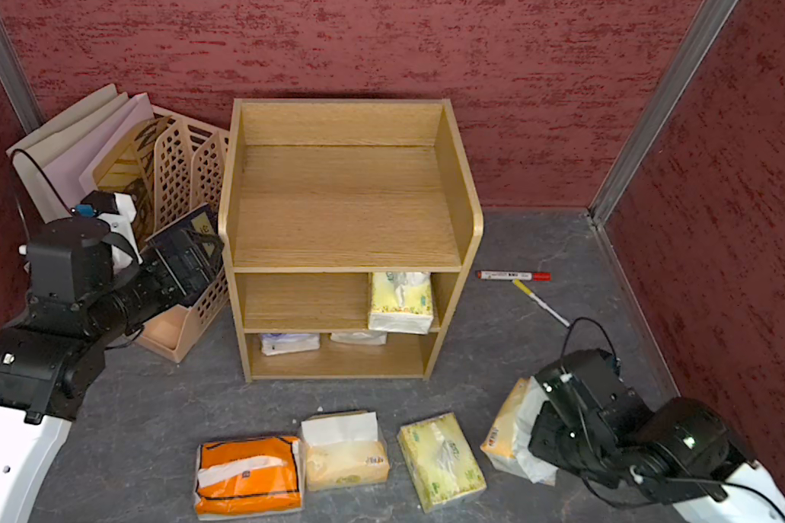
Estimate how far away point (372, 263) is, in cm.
72.5
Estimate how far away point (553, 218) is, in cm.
122.3
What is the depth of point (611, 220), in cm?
125.3
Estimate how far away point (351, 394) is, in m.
0.957
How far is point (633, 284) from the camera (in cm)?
116.5
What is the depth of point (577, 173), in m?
1.197
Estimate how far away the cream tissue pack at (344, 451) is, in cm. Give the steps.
True size ≈ 12.8 cm
Edge pixels: (302, 455), (386, 447)
Size in the image = √((386 − 302)² + (455 − 447)²) = 84 px
Focal length ≈ 550 px
Depth = focal length × true size ÷ size in the image = 550 × 12.8 ÷ 84 = 83.8 cm
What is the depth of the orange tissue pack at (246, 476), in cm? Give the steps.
True size ≈ 15.6 cm
Edge pixels: (192, 479), (301, 474)
Size in the image = √((301 − 192)² + (479 − 474)²) = 109 px
Depth = focal length × true size ÷ size in the image = 550 × 15.6 ÷ 109 = 78.7 cm
